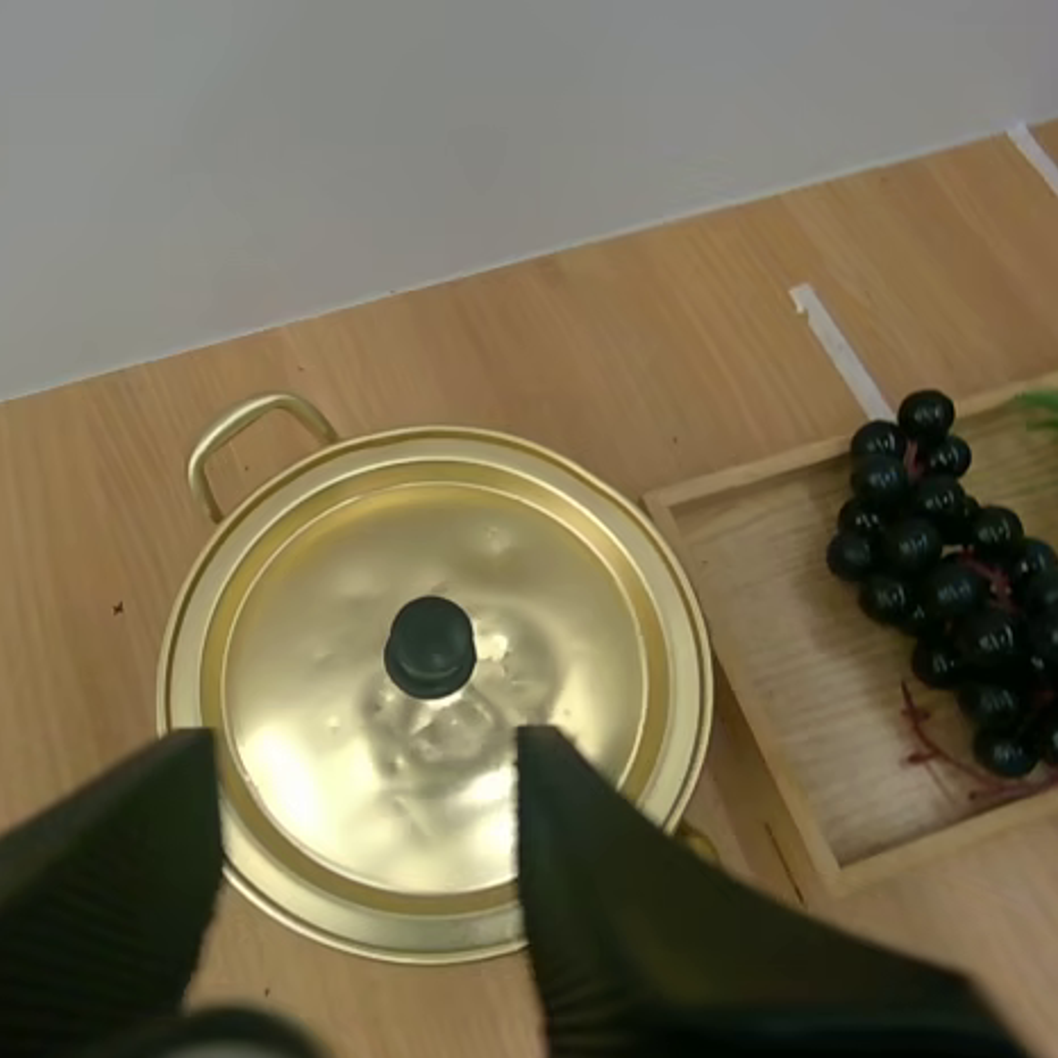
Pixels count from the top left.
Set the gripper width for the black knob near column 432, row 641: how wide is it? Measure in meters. 0.025 meters
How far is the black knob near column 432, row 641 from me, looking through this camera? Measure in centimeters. 24.9 centimeters
